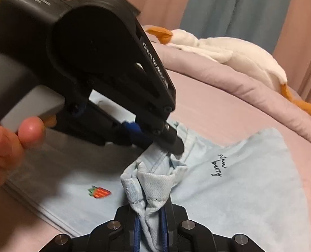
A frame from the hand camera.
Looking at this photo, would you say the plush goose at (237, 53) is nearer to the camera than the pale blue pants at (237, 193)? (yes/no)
No

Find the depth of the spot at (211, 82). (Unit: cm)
53.1 cm

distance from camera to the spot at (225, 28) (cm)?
106.7 cm

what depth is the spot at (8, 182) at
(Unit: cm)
10.7 cm

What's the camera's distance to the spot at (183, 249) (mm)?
63 mm

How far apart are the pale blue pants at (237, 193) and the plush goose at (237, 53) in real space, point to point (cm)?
66.1 cm

